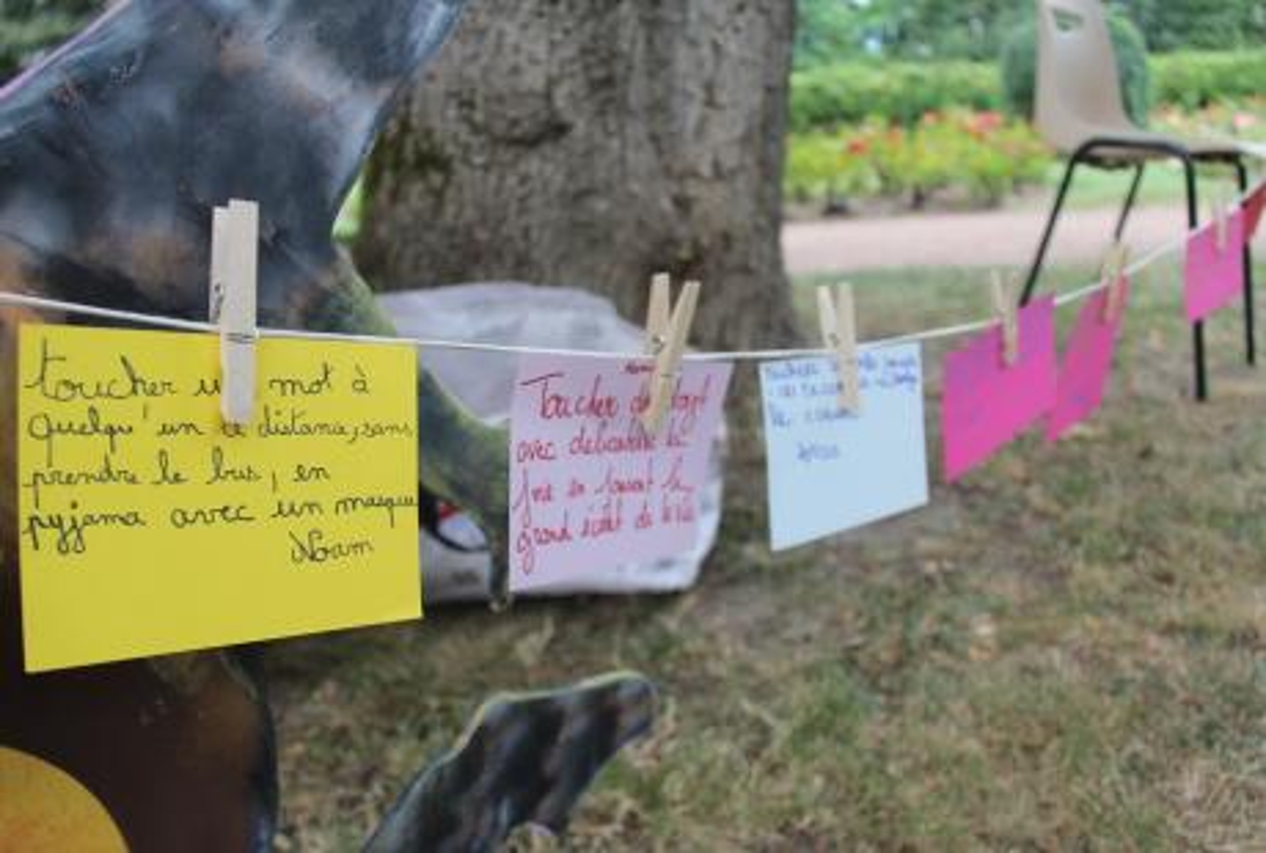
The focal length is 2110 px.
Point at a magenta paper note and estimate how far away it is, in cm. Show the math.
Position in the image: (604, 466)
Opposite edges: (513, 590), (686, 364)
Size in the image = √((686 - 513)² + (590 - 364)²) = 285 px
Actual size ≈ 11.2 cm
Distance from the camera = focal length × actual size / size in the image = 2110 × 11.2 / 285 = 82.9 cm
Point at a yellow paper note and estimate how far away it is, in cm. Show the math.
Position in the image: (210, 493)
Opposite edges: (20, 504), (416, 482)
Size in the image = √((416 - 20)² + (504 - 482)²) = 397 px
Actual size ≈ 13.5 cm
Distance from the camera = focal length × actual size / size in the image = 2110 × 13.5 / 397 = 71.8 cm
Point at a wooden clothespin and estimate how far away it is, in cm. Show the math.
Position in the image: (235, 306)
Opposite edges: (235, 199), (238, 425)
Size in the image = √((238 - 235)² + (425 - 199)²) = 226 px
Actual size ≈ 7.7 cm
Distance from the camera = focal length × actual size / size in the image = 2110 × 7.7 / 226 = 71.9 cm
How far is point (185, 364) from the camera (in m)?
0.716
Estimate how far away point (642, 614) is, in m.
1.194
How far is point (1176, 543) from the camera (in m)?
1.247
